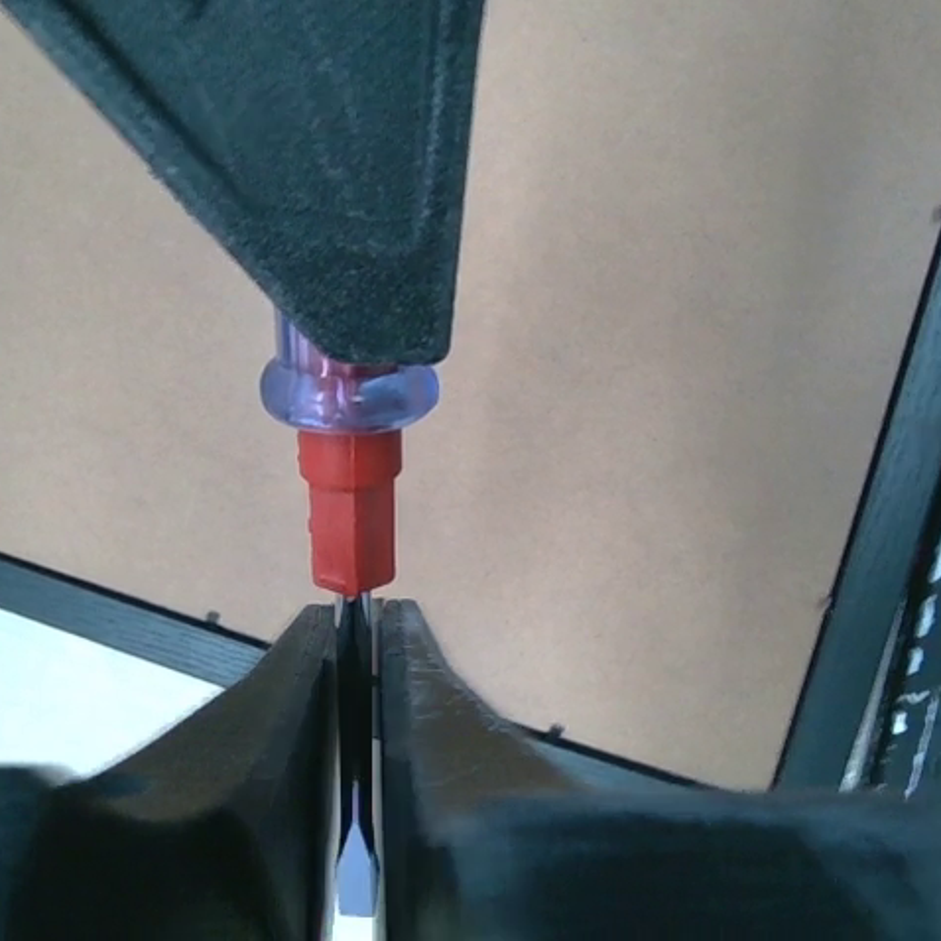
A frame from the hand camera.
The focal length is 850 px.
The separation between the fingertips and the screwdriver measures 2.4 inches.
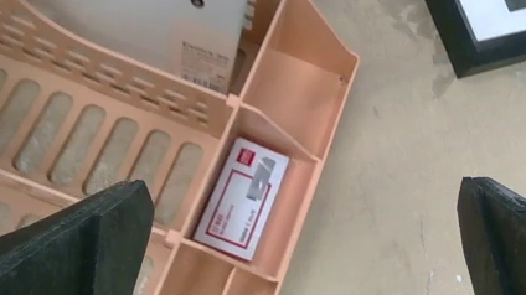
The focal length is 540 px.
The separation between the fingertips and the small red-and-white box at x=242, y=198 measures 7.5 inches.
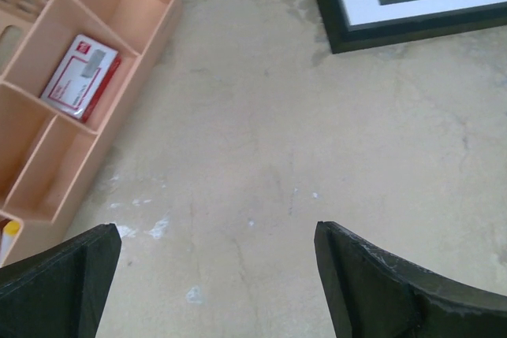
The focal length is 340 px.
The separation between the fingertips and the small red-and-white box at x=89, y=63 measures 8.6 inches.
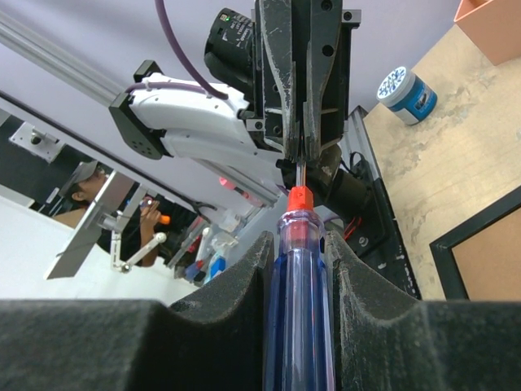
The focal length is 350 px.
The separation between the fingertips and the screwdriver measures 2.4 inches.
